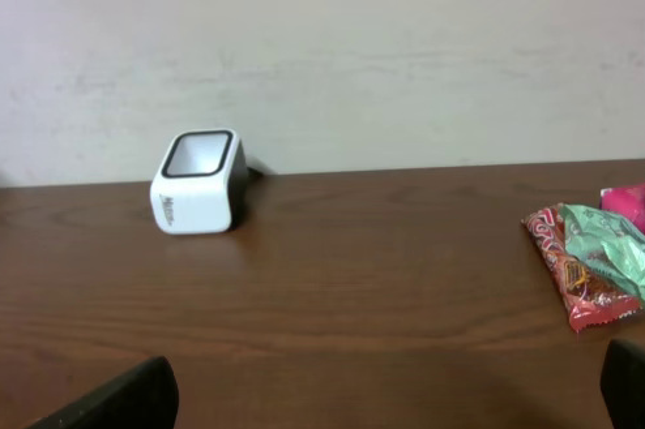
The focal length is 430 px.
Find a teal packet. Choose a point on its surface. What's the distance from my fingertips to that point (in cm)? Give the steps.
Where the fingertips would meet: pixel (377, 388), depth ≈ 9.5 cm
Teal packet: pixel (607, 243), depth ≈ 34.7 cm
Ahead = object depth - fingertip depth = 34.7 - 9.5 = 25.2 cm
Right of the fingertips ≈ 18.9 cm
Down from the fingertips ≈ -2.6 cm
Total distance = √(ahead² + right² + down²) = √(25.2² + 18.9² + (-2.6)²) = 31.6 cm
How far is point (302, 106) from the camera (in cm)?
57.5
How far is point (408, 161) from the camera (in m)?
0.61
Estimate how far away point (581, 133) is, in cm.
58.8
